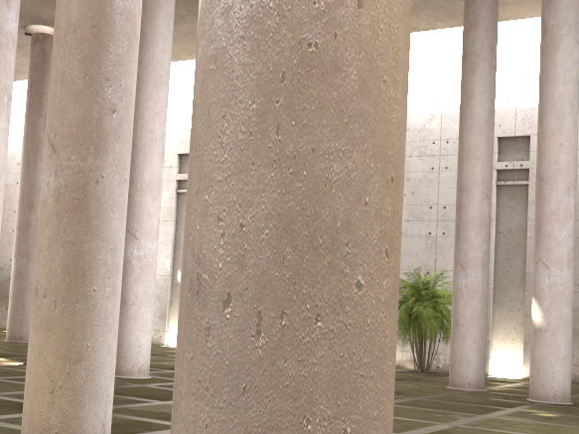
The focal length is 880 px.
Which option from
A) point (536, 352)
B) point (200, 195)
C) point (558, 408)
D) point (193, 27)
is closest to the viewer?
point (200, 195)

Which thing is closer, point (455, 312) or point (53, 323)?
point (53, 323)

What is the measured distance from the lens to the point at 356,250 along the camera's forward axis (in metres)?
2.94

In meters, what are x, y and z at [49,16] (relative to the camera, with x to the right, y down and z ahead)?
(-7.73, -6.46, 27.89)

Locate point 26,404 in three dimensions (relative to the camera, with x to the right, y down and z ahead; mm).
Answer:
(-2310, 1651, 7545)

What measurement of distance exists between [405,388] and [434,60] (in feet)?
44.7

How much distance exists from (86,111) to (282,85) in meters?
5.08

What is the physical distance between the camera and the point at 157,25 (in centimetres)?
1771

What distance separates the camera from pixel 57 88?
7799 millimetres

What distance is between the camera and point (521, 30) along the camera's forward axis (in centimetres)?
2846

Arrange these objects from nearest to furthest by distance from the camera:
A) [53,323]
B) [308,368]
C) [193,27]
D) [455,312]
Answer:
[308,368] < [53,323] < [455,312] < [193,27]

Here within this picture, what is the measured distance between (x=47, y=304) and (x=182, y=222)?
26.1 m

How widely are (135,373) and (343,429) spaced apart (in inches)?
576

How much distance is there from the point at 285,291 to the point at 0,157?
41.0 feet

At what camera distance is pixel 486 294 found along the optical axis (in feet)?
67.5

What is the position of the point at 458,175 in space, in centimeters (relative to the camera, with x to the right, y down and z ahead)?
(392, -97, 2109)

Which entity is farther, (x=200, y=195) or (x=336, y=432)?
(x=200, y=195)

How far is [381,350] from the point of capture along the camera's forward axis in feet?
9.88

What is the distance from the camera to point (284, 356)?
9.32 feet

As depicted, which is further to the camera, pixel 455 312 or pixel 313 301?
pixel 455 312

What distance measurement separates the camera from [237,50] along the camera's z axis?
119 inches

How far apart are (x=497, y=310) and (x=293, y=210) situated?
25749 mm

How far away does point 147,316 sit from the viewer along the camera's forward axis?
56.5 feet
